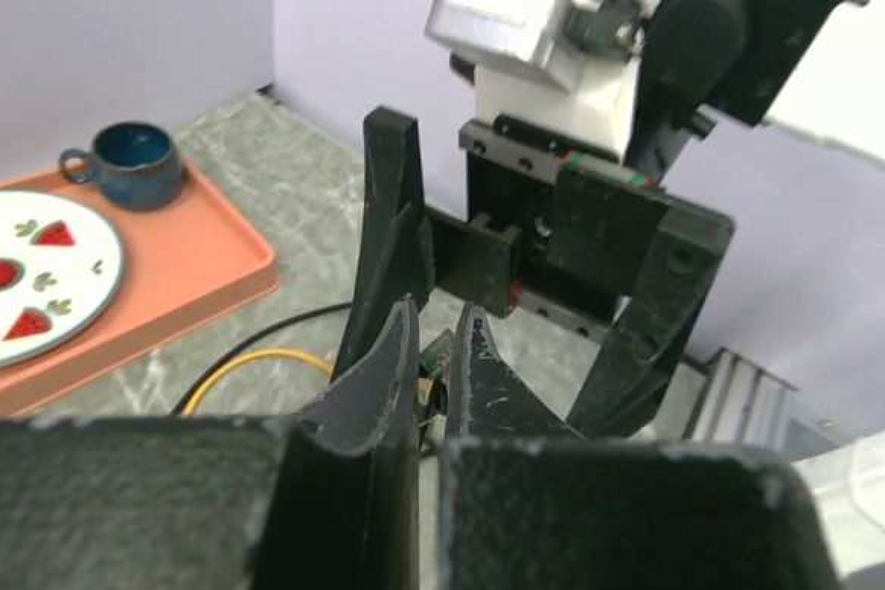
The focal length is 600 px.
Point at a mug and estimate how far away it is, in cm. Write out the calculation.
Position in the image: (133, 163)
Edges: (120, 122), (120, 206)
Span in pixels = 206 - 122 = 84 px
True span ≈ 8.7 cm
Distance = focal length * true span / span in pixels = 600 * 8.7 / 84 = 62.1 cm
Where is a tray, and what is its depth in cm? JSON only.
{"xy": [197, 259], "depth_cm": 59.9}
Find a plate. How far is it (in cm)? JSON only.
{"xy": [55, 252], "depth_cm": 55.1}
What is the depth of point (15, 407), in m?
0.47
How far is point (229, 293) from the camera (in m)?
0.57
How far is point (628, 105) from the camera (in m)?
0.20
